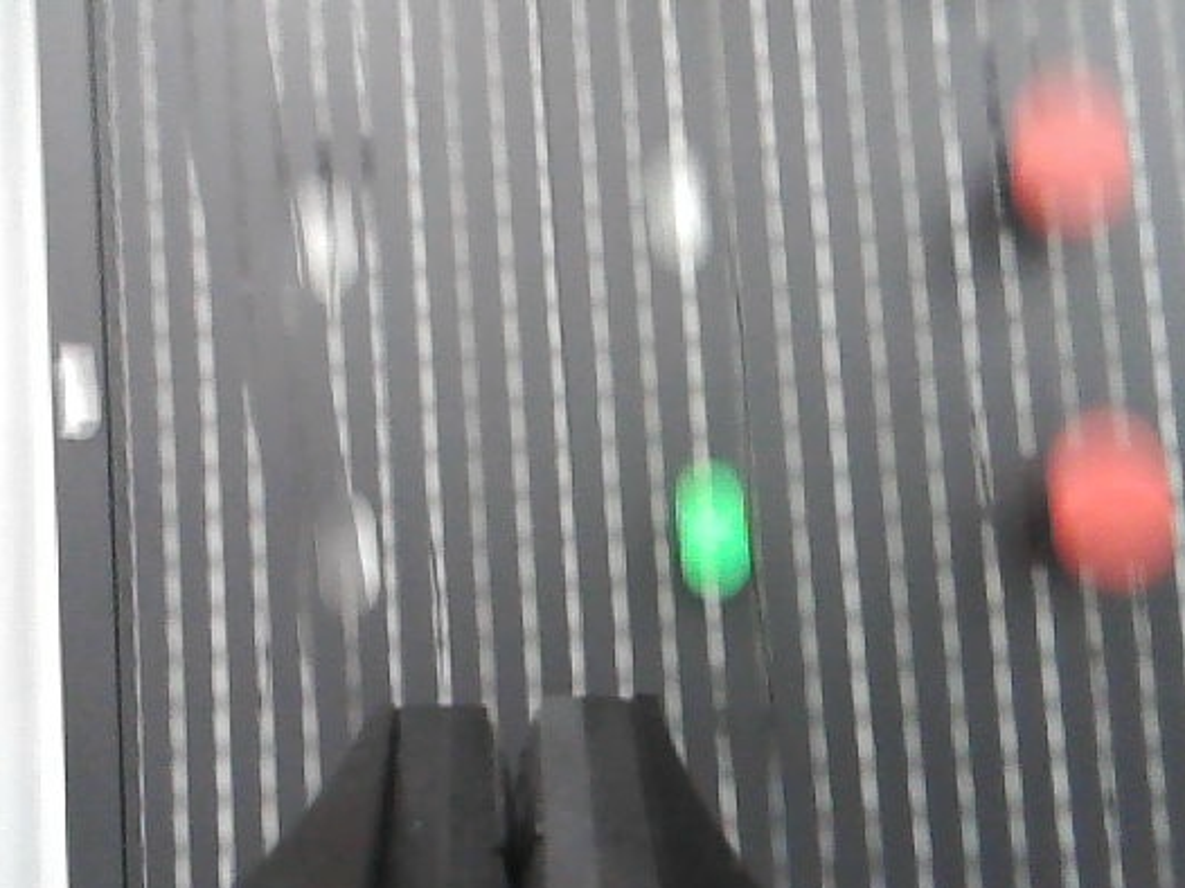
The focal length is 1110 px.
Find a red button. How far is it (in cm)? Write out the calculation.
Position in the image: (1068, 158)
Opposite edges: (1062, 70), (1076, 238)
Size in pixels = √((1076 − 1062)² + (238 − 70)²) = 169 px
Physical size ≈ 5.9 cm
Depth = focal length × physical size / size in pixels = 1110 × 5.9 / 169 = 38.8 cm
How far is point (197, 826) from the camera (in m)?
0.390
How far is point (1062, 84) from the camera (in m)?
0.390
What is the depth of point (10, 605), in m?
1.137
